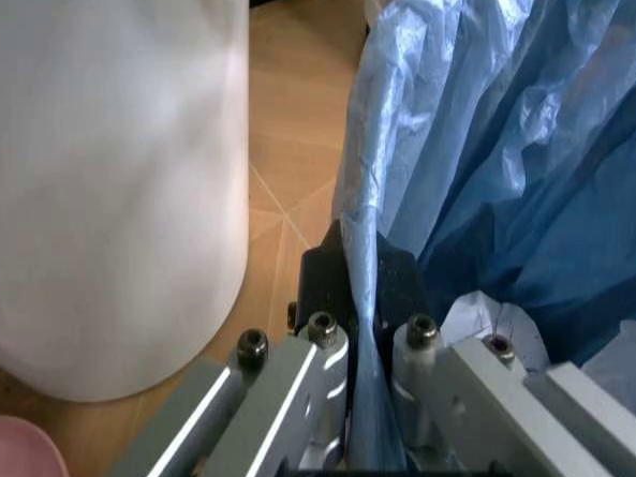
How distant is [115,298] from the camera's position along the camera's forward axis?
0.961 feet

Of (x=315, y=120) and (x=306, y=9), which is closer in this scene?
(x=315, y=120)

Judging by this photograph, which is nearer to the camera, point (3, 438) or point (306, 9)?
point (3, 438)

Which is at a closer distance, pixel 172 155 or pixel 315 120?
pixel 172 155

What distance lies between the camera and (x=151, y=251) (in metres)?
0.284

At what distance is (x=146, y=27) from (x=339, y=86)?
1.967 feet

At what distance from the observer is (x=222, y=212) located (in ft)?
1.132

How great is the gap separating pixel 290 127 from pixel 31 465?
52.1cm

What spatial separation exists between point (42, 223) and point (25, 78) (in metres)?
0.078

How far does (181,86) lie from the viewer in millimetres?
234

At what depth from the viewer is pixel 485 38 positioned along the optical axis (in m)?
0.153

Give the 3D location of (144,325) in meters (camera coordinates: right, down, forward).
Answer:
(-0.165, 0.062, 0.333)

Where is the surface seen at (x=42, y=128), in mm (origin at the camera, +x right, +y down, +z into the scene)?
(-147, -44, 188)

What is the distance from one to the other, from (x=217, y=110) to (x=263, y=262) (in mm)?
276

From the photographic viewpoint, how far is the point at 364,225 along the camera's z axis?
0.109 m

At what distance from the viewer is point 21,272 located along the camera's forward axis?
24.1 cm

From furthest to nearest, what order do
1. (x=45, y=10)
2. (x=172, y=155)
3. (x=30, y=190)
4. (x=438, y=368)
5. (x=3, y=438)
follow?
(x=3, y=438) → (x=172, y=155) → (x=30, y=190) → (x=45, y=10) → (x=438, y=368)

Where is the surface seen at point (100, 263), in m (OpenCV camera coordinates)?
(-0.162, 0.014, 0.262)

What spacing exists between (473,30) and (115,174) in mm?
216

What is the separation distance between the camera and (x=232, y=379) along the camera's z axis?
0.083 meters

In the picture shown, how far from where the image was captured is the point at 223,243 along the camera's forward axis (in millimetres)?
376

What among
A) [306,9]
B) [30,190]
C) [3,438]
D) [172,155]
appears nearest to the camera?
[30,190]

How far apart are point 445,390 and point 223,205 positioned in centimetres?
29.2
